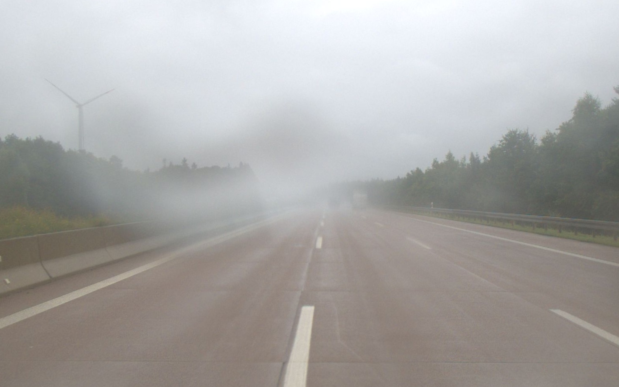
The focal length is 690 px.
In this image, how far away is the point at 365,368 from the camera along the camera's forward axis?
613cm

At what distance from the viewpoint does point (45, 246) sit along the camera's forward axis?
12795 millimetres

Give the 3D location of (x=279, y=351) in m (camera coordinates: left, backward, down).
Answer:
(0.30, -6.84, 1.50)

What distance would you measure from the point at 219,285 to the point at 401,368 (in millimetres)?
6130

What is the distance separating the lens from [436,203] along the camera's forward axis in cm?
6849

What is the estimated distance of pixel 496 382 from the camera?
575 cm

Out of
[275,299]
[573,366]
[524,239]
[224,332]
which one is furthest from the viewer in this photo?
[524,239]

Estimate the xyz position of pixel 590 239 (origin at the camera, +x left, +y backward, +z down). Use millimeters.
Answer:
(-10746, -25611, 1657)

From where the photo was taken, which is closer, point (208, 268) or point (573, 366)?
point (573, 366)

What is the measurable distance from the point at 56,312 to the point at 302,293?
3652 millimetres

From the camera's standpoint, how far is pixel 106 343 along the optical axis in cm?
723

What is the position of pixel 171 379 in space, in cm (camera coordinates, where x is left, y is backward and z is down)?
(117, -589, 150)

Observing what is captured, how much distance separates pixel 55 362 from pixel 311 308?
12.7ft

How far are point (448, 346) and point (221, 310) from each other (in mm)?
3427

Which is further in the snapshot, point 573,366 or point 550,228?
point 550,228

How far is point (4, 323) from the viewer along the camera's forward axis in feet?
27.4

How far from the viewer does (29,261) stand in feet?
39.7

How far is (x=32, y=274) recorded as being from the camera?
38.0 feet

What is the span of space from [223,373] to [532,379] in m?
2.74

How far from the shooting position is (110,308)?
31.7 ft

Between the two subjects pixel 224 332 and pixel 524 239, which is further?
pixel 524 239

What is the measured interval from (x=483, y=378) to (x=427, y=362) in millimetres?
646

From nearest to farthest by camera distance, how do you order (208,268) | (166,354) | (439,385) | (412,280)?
(439,385) < (166,354) < (412,280) < (208,268)
